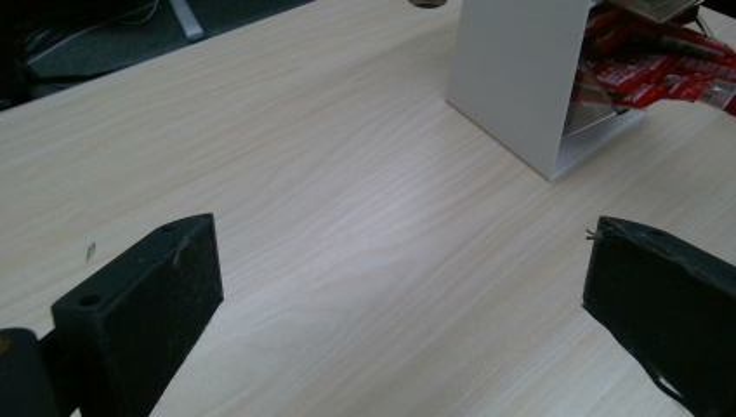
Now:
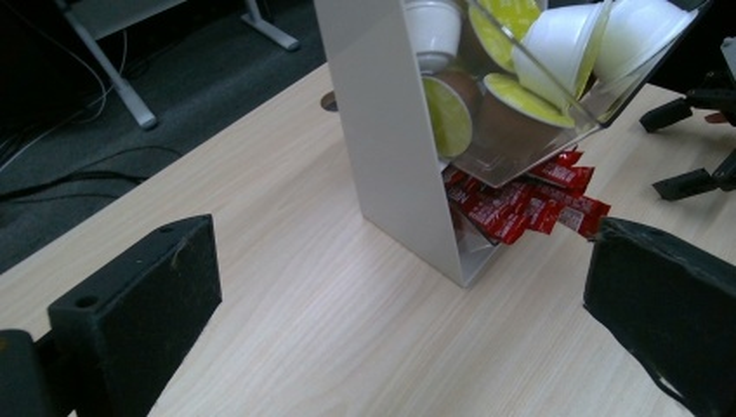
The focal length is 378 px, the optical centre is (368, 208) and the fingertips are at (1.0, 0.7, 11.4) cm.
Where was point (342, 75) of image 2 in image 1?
out of view
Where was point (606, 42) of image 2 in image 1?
out of view
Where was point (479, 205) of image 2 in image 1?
[609, 70]
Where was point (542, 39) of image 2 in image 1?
out of view
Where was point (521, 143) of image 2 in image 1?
out of view
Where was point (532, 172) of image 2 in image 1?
[683, 39]
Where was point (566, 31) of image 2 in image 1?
out of view
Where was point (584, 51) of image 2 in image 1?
out of view
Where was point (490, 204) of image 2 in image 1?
[623, 68]
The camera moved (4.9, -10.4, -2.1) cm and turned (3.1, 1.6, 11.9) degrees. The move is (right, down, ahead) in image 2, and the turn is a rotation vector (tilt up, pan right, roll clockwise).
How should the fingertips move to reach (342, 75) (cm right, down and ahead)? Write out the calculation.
Same point in image 1: out of view, so can't triangulate
Estimated depth: about 25.3 cm
Right of the camera = (x - centre x) * depth / focal length = (342 - 368) * 25.3 / 378 = -1.7 cm
Down from the camera = (y - centre y) * depth / focal length = (75 - 208) * 25.3 / 378 = -8.9 cm
From the fingertips = (right, down, depth) - fingertips = (-1.7, -8.9, 25.3) - (1.0, 0.7, 11.4) = (-2.7, -9.6, 13.9) cm
Between the fingers? no
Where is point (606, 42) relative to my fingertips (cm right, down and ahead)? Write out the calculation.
Same point in image 1: out of view, so can't triangulate
Estimated depth: about 20.7 cm
Right of the camera: about 13.2 cm
Down from the camera: about -9.2 cm
From the fingertips = (right, down, depth) - fingertips = (13.2, -9.2, 20.7) - (1.0, 0.7, 11.4) = (12.2, -9.9, 9.3) cm
Between the fingers? no
